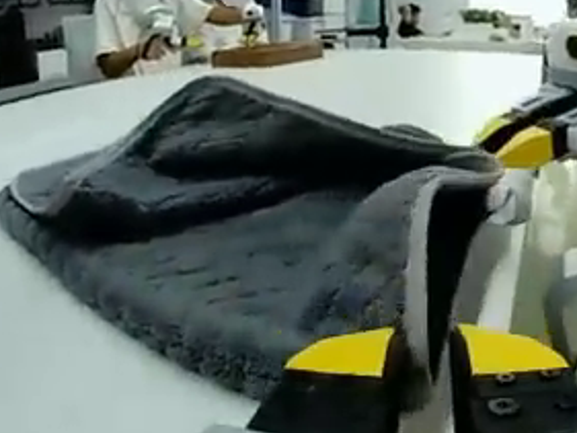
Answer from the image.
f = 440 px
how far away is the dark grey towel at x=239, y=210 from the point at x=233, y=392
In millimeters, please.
Straight line: 128 millimeters.

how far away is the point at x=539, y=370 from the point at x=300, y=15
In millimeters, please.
Straight line: 4958 millimeters.

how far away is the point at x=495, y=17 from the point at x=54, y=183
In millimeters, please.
Straight line: 3889 millimeters.

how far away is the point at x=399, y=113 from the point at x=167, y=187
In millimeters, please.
Straight line: 364 millimeters.

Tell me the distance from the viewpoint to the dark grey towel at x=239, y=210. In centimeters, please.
25.7 centimeters, roughly.

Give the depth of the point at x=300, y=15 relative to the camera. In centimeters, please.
About 450.0 centimeters.

